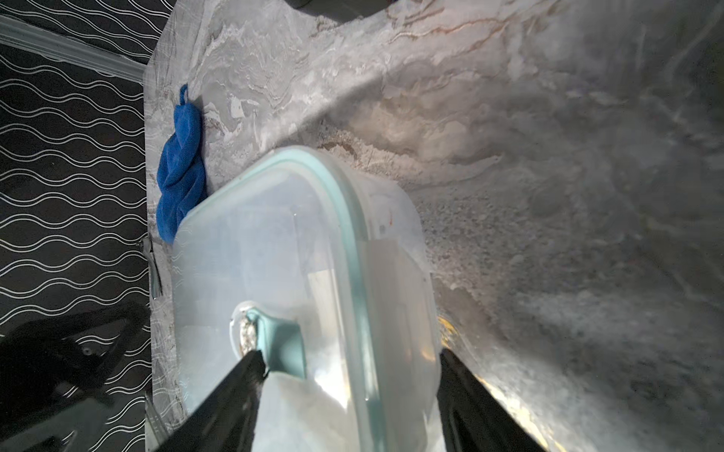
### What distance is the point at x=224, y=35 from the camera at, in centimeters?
28.3 centimeters

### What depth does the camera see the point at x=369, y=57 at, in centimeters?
15.2 centimeters

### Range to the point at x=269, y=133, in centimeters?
22.5 centimeters

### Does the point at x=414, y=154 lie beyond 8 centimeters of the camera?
yes

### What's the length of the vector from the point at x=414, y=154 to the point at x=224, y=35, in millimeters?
281 millimeters

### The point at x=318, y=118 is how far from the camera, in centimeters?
18.3 centimeters

